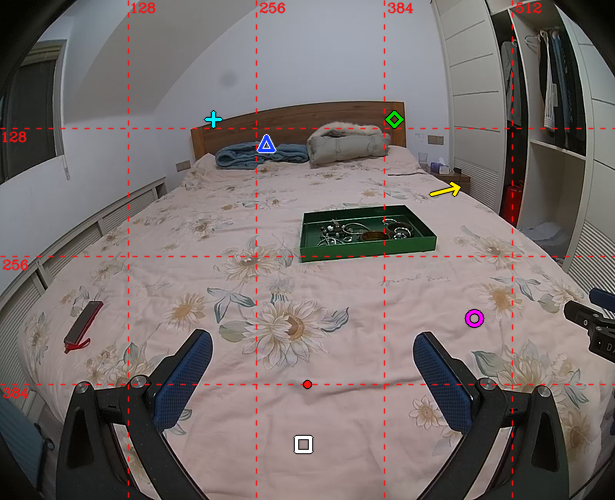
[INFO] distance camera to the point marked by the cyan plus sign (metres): 1.69
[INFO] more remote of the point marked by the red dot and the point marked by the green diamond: point marked by the green diamond
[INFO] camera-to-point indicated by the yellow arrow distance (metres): 1.56
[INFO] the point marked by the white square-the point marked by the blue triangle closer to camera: point marked by the white square
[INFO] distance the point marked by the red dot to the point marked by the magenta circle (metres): 0.27
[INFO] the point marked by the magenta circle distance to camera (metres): 0.30
